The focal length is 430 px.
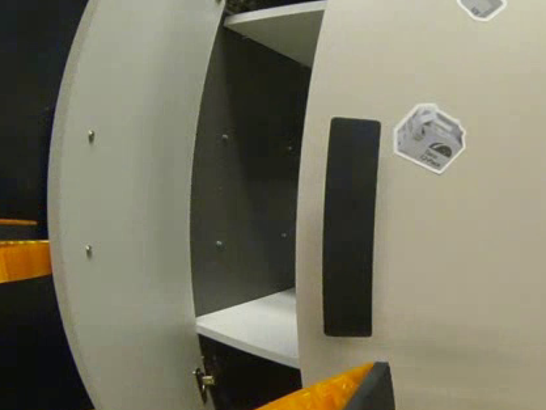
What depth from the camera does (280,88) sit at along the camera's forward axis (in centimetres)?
67.8

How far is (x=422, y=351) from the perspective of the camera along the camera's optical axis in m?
0.31

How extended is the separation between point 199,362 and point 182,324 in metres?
0.07

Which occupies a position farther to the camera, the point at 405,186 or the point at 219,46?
the point at 219,46

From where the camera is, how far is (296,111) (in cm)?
72.6

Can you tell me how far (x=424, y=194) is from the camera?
29.8 cm

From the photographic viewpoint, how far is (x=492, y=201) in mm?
275

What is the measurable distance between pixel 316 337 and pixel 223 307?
0.29 m

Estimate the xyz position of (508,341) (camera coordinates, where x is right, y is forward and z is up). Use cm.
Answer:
(17.2, 27.6, -12.7)

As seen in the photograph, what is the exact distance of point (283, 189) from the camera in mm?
723

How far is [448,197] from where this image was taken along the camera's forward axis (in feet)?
0.95

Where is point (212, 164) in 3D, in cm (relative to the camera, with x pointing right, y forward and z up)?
(-8.6, 58.0, 6.0)

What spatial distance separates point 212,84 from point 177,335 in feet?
1.21

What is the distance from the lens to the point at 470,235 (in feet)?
0.93

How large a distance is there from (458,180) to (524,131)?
66mm

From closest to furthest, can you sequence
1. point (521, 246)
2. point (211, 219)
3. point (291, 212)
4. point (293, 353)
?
point (521, 246)
point (293, 353)
point (211, 219)
point (291, 212)

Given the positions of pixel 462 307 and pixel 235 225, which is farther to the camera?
pixel 235 225

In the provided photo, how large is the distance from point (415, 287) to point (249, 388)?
0.47m

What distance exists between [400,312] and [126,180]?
13.06 inches

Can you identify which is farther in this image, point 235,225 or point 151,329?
point 235,225

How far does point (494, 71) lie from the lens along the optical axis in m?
0.27

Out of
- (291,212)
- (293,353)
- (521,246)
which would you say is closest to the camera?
(521,246)

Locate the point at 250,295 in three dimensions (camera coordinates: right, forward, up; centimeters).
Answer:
(-4.4, 66.3, -15.8)
